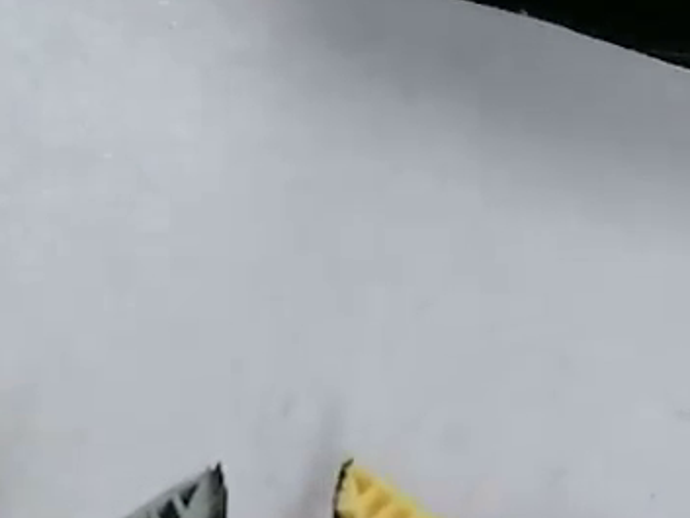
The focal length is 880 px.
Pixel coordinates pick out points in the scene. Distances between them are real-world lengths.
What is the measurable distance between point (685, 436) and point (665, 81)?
192 millimetres

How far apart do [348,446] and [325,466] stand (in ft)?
0.04

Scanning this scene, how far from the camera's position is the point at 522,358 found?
0.31m

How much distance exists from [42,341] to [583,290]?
195 millimetres

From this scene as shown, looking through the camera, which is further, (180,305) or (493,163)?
(493,163)

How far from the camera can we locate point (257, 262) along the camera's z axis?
313 millimetres

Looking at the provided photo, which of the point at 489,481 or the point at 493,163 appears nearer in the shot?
the point at 489,481

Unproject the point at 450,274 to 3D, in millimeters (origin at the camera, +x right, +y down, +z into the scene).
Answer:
(39, 6, 327)

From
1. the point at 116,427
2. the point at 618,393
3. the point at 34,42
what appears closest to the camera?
the point at 116,427

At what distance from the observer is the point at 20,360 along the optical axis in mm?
270

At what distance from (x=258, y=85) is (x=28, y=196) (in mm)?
110

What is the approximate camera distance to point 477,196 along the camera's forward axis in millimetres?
356

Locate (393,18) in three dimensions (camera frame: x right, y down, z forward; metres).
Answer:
(0.022, -0.110, 0.417)

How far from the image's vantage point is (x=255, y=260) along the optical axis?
31.4cm

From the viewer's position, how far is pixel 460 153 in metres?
0.37

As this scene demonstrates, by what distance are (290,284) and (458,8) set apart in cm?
19.1

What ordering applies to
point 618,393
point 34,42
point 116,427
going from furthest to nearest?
point 34,42 > point 618,393 > point 116,427

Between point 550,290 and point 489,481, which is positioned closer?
point 489,481

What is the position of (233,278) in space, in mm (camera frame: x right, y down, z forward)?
(-39, 7, 307)

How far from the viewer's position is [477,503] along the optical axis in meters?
0.27

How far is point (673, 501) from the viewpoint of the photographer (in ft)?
0.94

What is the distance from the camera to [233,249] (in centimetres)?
31.5

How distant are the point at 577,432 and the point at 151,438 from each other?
0.14m
